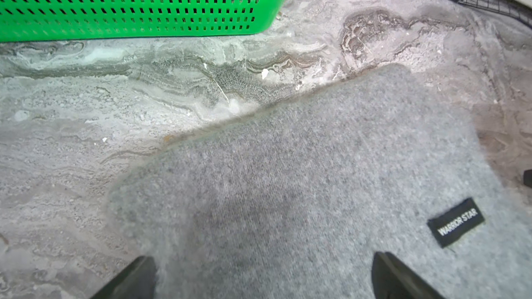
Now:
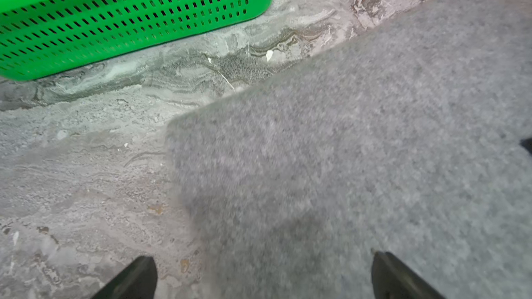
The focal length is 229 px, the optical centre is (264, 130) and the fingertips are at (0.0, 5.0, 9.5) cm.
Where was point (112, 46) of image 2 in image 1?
[99, 28]
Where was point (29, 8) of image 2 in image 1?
out of view
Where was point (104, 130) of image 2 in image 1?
[78, 118]
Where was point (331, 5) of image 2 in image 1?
[323, 39]
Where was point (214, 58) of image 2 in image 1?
[210, 64]
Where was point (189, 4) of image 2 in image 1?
[198, 9]
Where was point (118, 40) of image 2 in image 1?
[109, 24]
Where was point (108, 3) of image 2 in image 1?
out of view
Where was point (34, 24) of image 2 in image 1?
out of view
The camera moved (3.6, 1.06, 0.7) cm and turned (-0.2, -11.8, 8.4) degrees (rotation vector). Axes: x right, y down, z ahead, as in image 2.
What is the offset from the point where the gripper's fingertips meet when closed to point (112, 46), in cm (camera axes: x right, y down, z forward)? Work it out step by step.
In image 1: (99, 28)
Lens distortion: small
Corrected for the turn = (99, 28) rotated by (0.2, 11.8, -8.4) degrees = (151, 58)
Parallax in x = 151 − 112 = 39 px
Pixels from centre = 151 − 264 = -113 px
Depth = (focal length × move right − pixels from centre × move ahead) ÷ parallax = (229 × 3.6 − (-113) × 0.7) ÷ 39 = (824.4 − (-79.1)) ÷ 39 = 903.5 ÷ 39 = 23.2 cm
Right of the camera ≈ -15.4 cm
Down from the camera ≈ -8.0 cm
From the fingertips = (right, down, depth) − fingertips = (-15.4, -8.0, 23.2) − (0.0, 5.0, 9.5) = (-15.4, -13.0, 13.7) cm
Would closing now pinch that exact spot? no
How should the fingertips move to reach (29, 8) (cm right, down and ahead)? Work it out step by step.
In image 1: out of view, so can't triangulate
Depth ≈ 16.7 cm
Right of the camera ≈ -17.2 cm
Down from the camera ≈ -8.4 cm
From the fingertips = (right, down, depth) − fingertips = (-17.2, -8.4, 16.7) − (0.0, 5.0, 9.5) = (-17.2, -13.4, 7.2) cm
Would closing now pinch that exact spot? no
